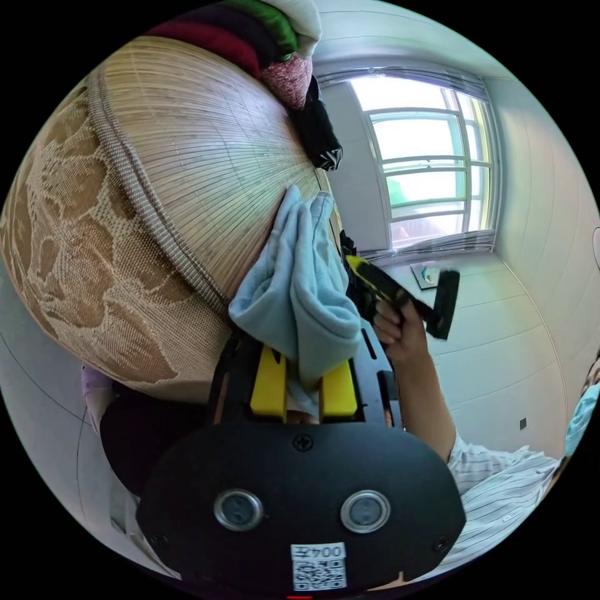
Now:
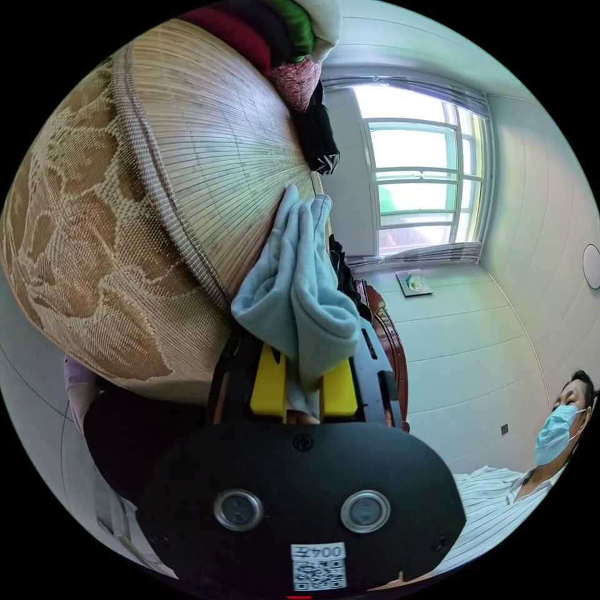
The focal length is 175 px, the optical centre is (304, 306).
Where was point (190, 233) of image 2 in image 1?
[182, 243]
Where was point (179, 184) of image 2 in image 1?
[167, 197]
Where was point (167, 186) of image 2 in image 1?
[155, 201]
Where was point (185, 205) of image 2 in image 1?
[175, 217]
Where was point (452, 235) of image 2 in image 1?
[465, 223]
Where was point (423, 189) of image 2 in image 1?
[432, 178]
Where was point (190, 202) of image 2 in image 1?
[180, 213]
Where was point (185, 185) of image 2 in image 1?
[174, 197]
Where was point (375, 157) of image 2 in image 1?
[381, 149]
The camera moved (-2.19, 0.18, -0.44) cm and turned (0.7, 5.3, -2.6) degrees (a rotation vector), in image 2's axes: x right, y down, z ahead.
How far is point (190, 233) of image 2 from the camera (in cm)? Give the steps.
Match in image 1: (182, 243)
Lens distortion: too large to triangulate
Depth ≈ 12.6 cm
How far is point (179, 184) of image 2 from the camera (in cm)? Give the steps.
Match in image 1: (167, 197)
Lens distortion: too large to triangulate
Depth ≈ 10.5 cm
